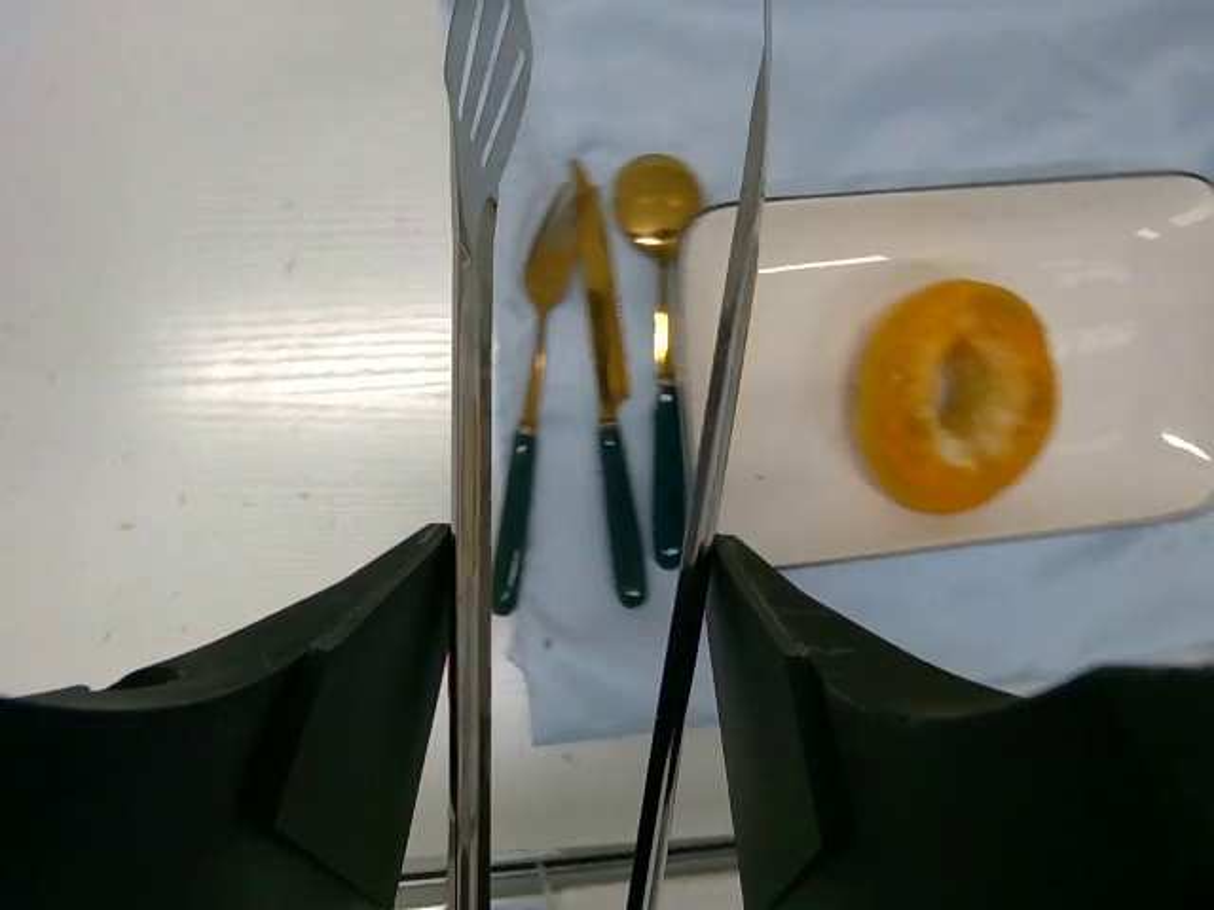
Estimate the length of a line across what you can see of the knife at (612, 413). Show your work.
True size ≈ 18.8 cm
Opposite edges: (588, 177), (633, 605)
Size in the image = √((633 − 588)² + (605 − 177)²) = 430 px
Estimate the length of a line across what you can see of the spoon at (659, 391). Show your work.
True size ≈ 18.0 cm
Opposite edges: (659, 154), (659, 564)
Size in the image = 564 − 154 = 410 px
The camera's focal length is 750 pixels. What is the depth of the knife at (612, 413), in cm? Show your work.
Distance = focal length × true size / size in the image = 750 × 18.8 / 430 = 32.8 cm
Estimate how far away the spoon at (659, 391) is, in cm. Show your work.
Distance = focal length × true size / size in the image = 750 × 18.0 / 410 = 32.9 cm
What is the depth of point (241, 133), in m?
0.308
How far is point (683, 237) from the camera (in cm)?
30.2
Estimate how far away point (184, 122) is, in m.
0.305
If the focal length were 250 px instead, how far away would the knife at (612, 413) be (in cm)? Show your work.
Distance = focal length × true size / size in the image = 250 × 18.8 / 430 = 10.9 cm
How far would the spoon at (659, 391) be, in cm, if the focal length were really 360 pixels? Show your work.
Distance = focal length × true size / size in the image = 360 × 18.0 / 410 = 15.8 cm
